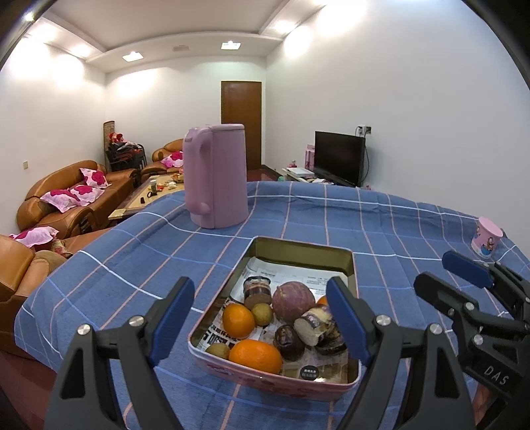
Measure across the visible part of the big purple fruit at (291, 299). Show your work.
Physical size ≈ 4.6 cm
Edge pixels: (274, 313), (308, 287)
Apparent size = √((308 − 274)² + (313 − 287)²) = 43 px
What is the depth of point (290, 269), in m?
0.30
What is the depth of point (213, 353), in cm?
15.4
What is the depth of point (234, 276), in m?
0.24
